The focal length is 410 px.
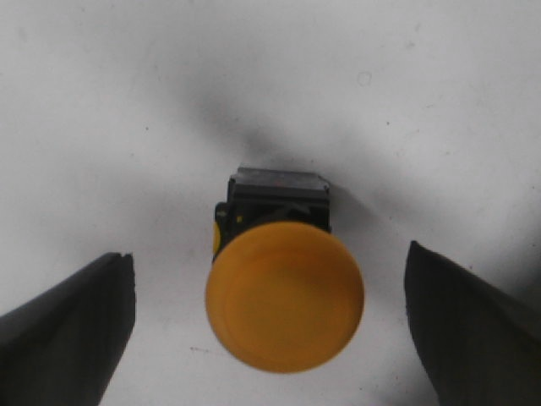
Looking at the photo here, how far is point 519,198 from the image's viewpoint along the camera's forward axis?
0.174 metres

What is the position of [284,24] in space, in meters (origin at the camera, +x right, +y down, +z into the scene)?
(0.005, -0.060, 0.155)

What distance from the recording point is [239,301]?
0.322 feet

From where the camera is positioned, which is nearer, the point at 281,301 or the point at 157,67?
the point at 281,301

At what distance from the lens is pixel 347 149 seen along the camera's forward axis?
0.167 metres

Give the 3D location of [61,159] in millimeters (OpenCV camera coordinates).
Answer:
(-83, -10, 166)

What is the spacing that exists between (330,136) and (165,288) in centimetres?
9.6

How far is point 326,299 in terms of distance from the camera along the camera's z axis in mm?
99

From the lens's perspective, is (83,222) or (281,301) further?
(83,222)

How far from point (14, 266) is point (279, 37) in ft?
0.475

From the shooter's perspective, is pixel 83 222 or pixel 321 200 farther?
pixel 83 222

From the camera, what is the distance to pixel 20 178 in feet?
0.548

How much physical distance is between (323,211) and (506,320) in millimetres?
67

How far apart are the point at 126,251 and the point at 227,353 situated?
66mm

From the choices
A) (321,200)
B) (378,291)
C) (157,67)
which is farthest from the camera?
(378,291)

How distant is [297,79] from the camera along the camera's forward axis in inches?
6.32

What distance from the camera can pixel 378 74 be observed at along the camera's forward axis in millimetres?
161

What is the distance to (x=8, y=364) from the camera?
0.062m

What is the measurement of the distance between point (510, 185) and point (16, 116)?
19.9 centimetres

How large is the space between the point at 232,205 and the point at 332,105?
0.061 meters

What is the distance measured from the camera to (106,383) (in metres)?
0.095

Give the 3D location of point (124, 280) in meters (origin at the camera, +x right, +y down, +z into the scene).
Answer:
(-0.037, 0.024, 0.105)

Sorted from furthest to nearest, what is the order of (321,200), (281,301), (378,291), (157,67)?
(378,291), (157,67), (321,200), (281,301)
